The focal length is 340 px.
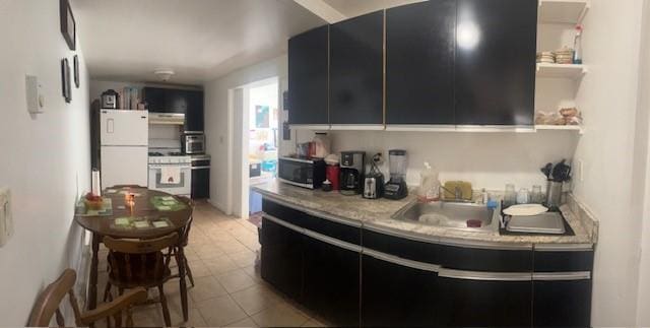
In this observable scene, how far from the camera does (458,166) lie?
222 centimetres

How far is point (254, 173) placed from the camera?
5.16 meters

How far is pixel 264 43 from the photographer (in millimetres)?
3016

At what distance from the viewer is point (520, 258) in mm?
1455

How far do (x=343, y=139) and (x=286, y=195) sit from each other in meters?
0.71

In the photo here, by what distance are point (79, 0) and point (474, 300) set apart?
2.73 m

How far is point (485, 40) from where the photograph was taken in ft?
5.82

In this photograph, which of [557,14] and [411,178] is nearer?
[557,14]

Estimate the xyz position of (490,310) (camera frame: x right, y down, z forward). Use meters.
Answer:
(0.71, 0.63, 1.49)

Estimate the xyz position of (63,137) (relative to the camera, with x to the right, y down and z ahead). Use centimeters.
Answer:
(-141, -14, 186)

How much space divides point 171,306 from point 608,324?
2.39 meters

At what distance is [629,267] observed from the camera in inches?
46.8

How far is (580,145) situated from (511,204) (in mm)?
462

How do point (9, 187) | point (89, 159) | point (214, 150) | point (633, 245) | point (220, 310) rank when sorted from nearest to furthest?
point (9, 187) < point (633, 245) < point (220, 310) < point (89, 159) < point (214, 150)

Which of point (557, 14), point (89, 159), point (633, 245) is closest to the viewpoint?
point (633, 245)

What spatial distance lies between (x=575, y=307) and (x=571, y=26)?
4.89 feet

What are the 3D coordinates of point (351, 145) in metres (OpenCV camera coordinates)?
(0.21, -0.14, 2.66)

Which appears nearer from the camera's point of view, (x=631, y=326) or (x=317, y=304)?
(x=631, y=326)

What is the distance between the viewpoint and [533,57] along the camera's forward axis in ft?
5.63

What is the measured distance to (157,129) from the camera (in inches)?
233

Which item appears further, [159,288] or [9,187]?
[159,288]

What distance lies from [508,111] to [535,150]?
1.46 ft

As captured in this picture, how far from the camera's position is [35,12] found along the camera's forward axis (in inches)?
47.4
